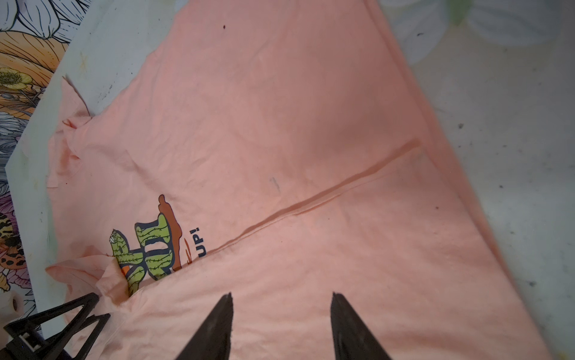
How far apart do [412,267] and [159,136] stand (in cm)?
28.7

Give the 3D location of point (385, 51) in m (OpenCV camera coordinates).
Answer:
(0.070, -0.087, 0.137)

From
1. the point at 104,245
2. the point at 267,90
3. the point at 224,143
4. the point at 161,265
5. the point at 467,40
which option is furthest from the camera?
the point at 104,245

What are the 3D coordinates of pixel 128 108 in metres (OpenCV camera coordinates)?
(-0.209, -0.102, 0.274)

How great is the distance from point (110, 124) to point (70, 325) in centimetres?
25.4

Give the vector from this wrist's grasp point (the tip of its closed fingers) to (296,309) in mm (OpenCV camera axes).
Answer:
(14, 52, 89)

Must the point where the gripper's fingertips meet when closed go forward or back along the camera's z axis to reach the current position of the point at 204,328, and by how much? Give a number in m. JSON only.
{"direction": "back", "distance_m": 0.023}

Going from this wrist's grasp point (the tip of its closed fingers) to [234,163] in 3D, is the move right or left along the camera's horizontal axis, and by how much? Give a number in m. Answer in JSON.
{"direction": "left", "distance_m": 0.047}

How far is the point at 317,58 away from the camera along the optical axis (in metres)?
0.157

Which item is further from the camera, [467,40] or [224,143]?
[224,143]

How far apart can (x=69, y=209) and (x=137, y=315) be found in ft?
0.828

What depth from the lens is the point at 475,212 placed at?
123mm

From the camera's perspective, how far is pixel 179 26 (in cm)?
21.9

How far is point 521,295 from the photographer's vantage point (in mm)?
117

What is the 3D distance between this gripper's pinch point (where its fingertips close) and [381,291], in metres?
0.095

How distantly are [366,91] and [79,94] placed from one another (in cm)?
44.7

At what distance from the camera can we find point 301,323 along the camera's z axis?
0.183m

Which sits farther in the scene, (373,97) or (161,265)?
(161,265)

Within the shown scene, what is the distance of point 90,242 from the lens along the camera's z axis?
0.360 meters

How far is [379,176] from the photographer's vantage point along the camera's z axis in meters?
0.144

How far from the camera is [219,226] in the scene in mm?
217

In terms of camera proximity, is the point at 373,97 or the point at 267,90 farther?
the point at 267,90

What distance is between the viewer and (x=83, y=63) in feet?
1.052

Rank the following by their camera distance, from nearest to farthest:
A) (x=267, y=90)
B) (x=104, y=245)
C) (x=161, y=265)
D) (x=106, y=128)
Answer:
(x=267, y=90), (x=161, y=265), (x=106, y=128), (x=104, y=245)

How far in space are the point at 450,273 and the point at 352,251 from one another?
6.1cm

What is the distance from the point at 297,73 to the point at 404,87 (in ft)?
0.260

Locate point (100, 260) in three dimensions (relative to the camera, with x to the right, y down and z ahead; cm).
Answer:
(-31.1, 11.4, 34.4)
